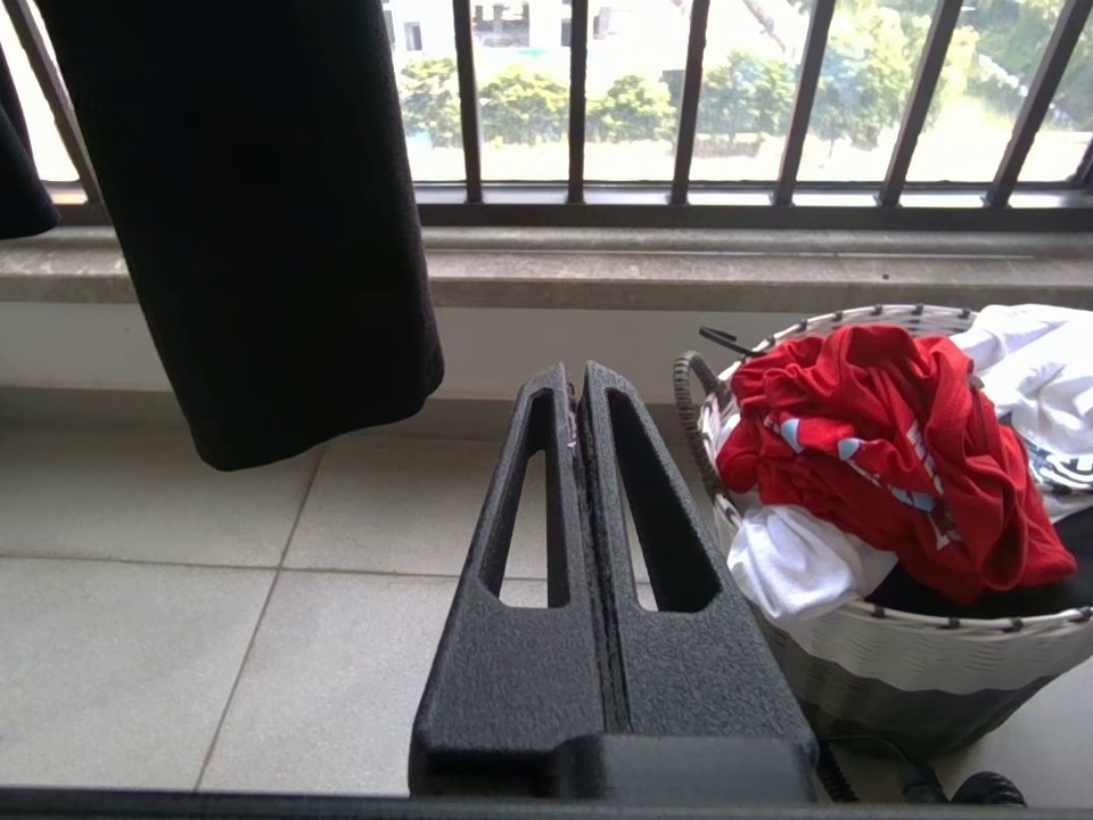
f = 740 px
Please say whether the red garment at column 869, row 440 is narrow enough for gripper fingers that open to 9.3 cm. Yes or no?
no
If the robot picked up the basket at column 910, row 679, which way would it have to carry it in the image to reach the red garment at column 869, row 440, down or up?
up
